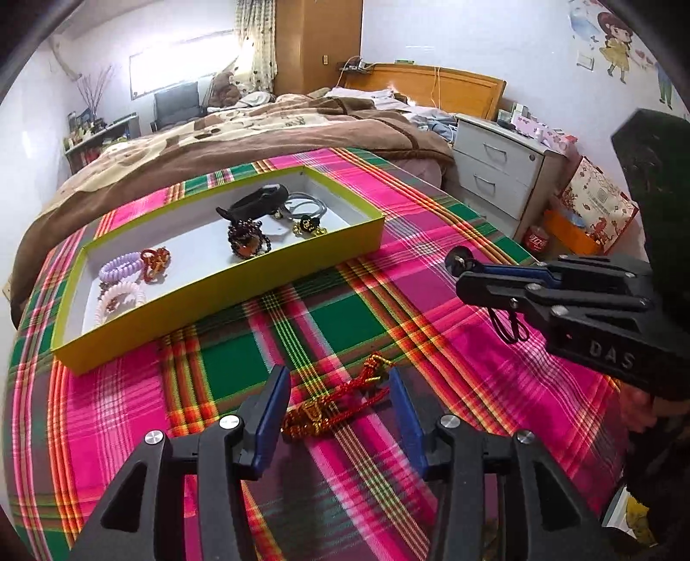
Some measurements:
[INFO] closest between the spot at (308,347) and the spot at (141,272): spot at (308,347)
[INFO] viewer distance to the plaid cloth located at (345,319) (inches): 6.8
[INFO] depth reading for the spot at (186,139) (inches): 30.1
[INFO] measured depth of the spot at (177,149) (inches): 25.1
